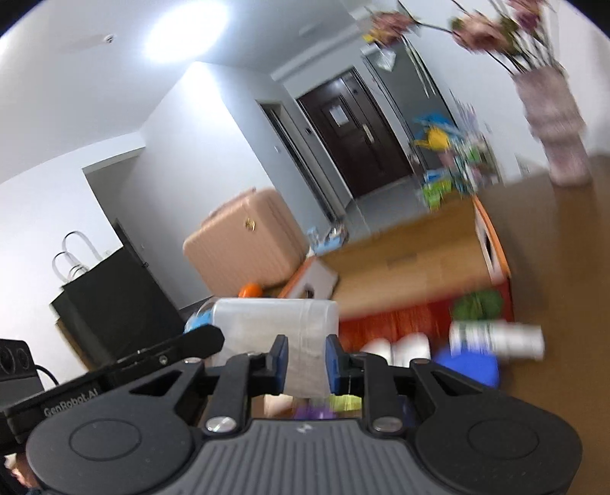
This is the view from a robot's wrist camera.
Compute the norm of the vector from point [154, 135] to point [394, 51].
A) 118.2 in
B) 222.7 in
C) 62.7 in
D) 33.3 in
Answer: A) 118.2 in
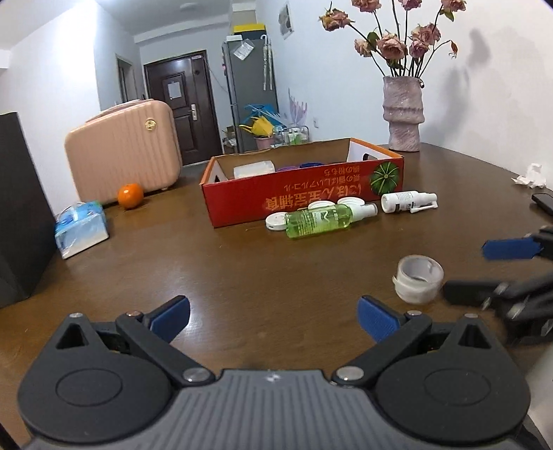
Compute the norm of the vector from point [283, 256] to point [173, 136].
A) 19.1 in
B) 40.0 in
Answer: A) 19.1 in
